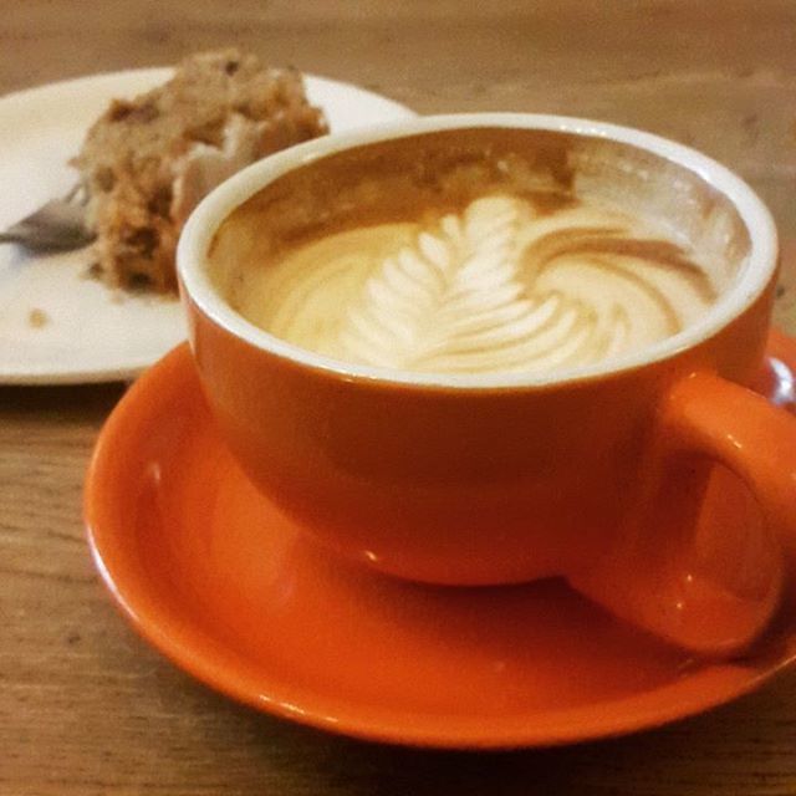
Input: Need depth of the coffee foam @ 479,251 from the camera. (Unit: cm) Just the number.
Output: 31.8
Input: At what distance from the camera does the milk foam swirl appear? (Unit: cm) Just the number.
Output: 30.6
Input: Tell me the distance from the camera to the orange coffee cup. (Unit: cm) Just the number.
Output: 25.4
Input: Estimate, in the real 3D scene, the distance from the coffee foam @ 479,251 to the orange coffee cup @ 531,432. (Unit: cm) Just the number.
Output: 7.2
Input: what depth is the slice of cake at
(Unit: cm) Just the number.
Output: 43.3
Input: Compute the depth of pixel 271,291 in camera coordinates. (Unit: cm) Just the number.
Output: 30.5
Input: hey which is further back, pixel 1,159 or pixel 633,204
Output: pixel 1,159
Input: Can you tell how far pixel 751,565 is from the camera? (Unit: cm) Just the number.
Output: 29.1
